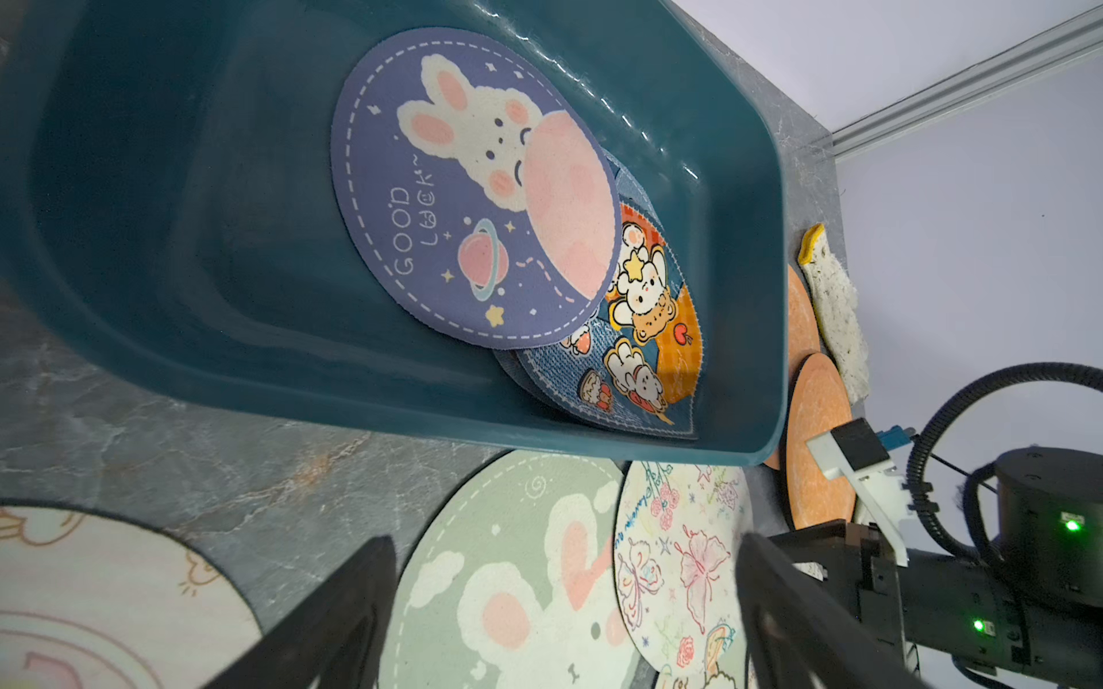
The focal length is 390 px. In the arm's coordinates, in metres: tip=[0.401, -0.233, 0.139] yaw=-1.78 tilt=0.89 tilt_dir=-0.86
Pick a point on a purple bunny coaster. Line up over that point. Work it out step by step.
Purple bunny coaster: pixel (465, 197)
Spot straight below the gripper: (409, 490)
Gap right in the image ≈ 0.014 m
Gap up in the image ≈ 0.142 m
Image right, in the arm's axes = (cos(yaw), sin(yaw)) = (cos(-1.78), sin(-1.78)) = (-0.208, -0.978)
Image up, in the arm's axes = (-sin(yaw), cos(yaw)) = (0.978, -0.208)
Move = gap right * image right + gap up * image up = 0.014 * (-0.208, -0.978) + 0.142 * (0.978, -0.208) = (0.136, -0.043) m
Goal = tip + move = (0.401, -0.233) + (0.136, -0.043) = (0.537, -0.276) m
Distance to move = sqrt(0.136^2 + (-0.043)^2) = 0.143 m
Lined up before moving (within 0.02 m)? 0.143 >= 0.02, so no
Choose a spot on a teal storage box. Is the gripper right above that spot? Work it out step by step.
Teal storage box: pixel (178, 239)
Spot straight below the gripper: (409, 490)
Gap right in the image ≈ -0.095 m
Gap up in the image ≈ 0.096 m
Image right, in the arm's axes = (cos(yaw), sin(yaw)) = (cos(-1.78), sin(-1.78)) = (-0.208, -0.978)
Image up, in the arm's axes = (-sin(yaw), cos(yaw)) = (0.978, -0.208)
Move = gap right * image right + gap up * image up = -0.095 * (-0.208, -0.978) + 0.096 * (0.978, -0.208) = (0.114, 0.073) m
Goal = tip + move = (0.401, -0.233) + (0.114, 0.073) = (0.515, -0.160) m
Distance to move = sqrt(0.114^2 + 0.073^2) = 0.135 m
Lined up (within 0.02 m)? 0.135 >= 0.02, so no
